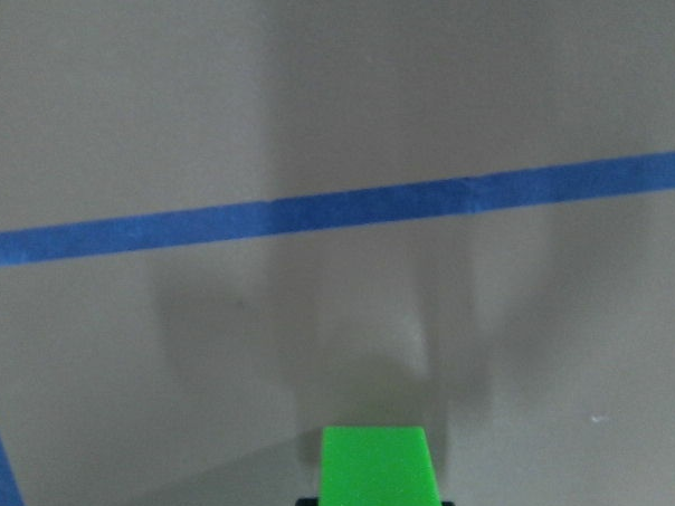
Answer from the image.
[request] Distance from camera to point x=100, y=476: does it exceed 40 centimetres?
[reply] No.
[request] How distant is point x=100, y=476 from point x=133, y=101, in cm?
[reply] 12.6 centimetres.
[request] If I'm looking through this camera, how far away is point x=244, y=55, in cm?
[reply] 13.5 centimetres.
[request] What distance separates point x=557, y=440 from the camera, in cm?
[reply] 16.8 centimetres.
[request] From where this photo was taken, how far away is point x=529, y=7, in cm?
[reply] 13.0 centimetres.
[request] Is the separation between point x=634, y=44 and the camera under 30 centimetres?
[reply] Yes.
